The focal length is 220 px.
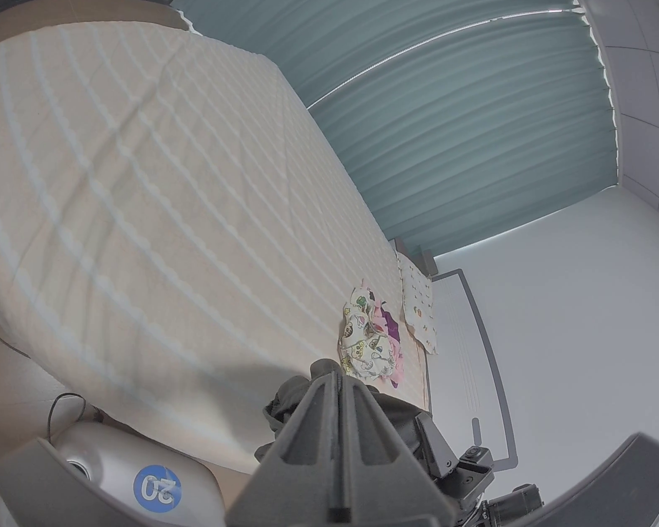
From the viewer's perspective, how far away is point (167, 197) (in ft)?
0.967

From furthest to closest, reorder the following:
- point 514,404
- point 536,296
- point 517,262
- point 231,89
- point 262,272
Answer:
1. point 517,262
2. point 536,296
3. point 514,404
4. point 231,89
5. point 262,272

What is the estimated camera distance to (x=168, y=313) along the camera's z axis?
24.7 centimetres

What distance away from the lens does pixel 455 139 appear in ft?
4.412

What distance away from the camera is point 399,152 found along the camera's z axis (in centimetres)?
150.2

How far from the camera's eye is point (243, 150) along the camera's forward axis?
50.4 centimetres

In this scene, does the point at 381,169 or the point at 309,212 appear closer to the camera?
the point at 309,212

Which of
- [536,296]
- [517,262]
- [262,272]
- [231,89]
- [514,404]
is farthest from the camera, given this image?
[517,262]

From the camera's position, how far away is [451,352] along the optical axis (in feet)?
4.026

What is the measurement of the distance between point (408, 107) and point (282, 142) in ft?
3.760

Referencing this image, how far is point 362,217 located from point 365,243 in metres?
0.235

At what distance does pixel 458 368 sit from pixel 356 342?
1027mm

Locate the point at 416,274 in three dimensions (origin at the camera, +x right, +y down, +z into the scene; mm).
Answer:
(668, 85, 1587)

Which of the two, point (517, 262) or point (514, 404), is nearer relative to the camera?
point (514, 404)

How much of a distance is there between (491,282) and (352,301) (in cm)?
135.9

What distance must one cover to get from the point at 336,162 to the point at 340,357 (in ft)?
3.562

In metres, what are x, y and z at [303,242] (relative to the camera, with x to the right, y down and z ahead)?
(-0.073, -0.060, 0.606)

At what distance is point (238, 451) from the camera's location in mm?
242

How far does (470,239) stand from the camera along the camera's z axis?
182.0cm

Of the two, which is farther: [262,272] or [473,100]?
[473,100]

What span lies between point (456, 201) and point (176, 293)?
1975 mm

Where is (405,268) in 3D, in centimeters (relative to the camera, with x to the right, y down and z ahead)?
(54.9, 3.5, 151.7)

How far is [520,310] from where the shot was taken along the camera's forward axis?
1.127 meters
